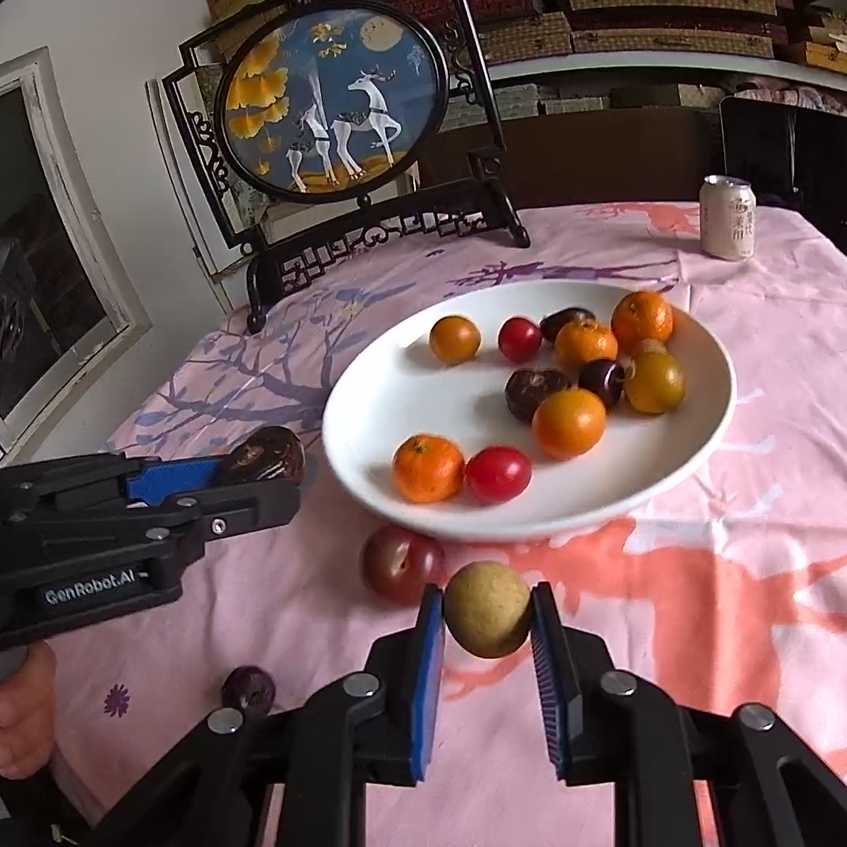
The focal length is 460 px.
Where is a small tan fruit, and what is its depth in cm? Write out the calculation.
Pixel: (487, 608)
Endpoints: (487, 560), (487, 658)
Size in pixels = 658 - 560 = 98 px
Actual size ≈ 2.5 cm
Distance = focal length * actual size / size in pixels = 460 * 2.5 / 98 = 11.7 cm
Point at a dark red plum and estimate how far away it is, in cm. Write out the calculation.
Pixel: (399, 565)
Endpoints: (372, 591), (426, 537)
Size in pixels = sqrt((426 - 372)^2 + (591 - 537)^2) = 76 px
Actual size ≈ 3.5 cm
Distance = focal length * actual size / size in pixels = 460 * 3.5 / 76 = 21.2 cm
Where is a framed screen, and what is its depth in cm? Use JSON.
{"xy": [333, 107], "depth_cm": 41.4}
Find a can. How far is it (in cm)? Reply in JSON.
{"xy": [727, 218], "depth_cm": 38.3}
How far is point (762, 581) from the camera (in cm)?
18.1
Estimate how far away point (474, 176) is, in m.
0.522
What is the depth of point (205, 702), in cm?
19.1
